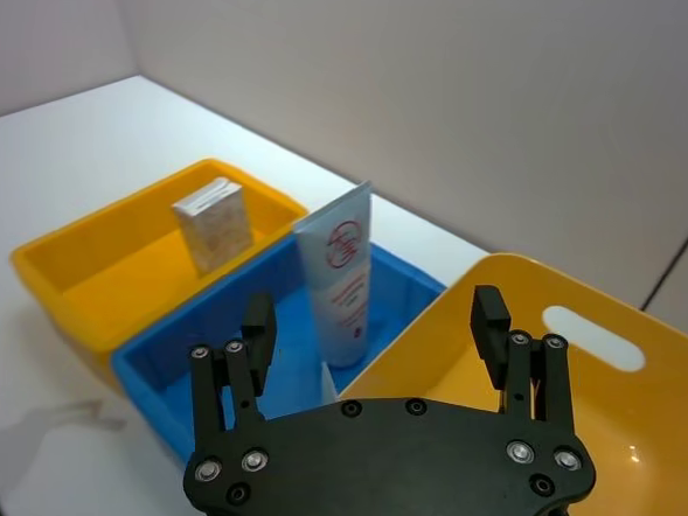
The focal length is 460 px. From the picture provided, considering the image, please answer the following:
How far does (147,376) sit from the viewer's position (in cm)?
38.1

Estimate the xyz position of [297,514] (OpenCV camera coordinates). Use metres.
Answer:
(-0.010, 0.055, 0.098)

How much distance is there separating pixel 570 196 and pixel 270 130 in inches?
18.28

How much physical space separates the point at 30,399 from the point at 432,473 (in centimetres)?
43.9

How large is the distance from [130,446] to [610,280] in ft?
1.49

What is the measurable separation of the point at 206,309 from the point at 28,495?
190mm

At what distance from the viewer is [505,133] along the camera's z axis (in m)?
0.43

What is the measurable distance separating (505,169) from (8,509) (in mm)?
506

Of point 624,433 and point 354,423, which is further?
point 624,433

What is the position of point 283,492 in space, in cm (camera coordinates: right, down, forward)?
(-1.4, 5.2, 10.3)

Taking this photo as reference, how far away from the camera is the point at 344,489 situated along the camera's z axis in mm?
102

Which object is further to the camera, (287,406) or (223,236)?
(223,236)

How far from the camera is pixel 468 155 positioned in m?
0.47

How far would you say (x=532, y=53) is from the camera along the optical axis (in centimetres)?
36.7

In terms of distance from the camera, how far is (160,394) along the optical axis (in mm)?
400

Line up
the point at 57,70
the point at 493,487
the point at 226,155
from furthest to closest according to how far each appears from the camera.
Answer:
the point at 57,70 > the point at 226,155 > the point at 493,487

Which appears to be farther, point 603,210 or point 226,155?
point 226,155

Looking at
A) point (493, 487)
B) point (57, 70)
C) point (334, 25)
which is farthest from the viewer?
point (57, 70)

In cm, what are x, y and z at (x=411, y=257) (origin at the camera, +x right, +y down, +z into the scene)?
(7.9, -0.1, 53.3)

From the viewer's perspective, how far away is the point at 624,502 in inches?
12.65

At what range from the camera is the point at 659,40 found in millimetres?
301

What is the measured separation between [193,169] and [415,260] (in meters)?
0.28

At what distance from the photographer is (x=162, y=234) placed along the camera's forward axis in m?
0.55
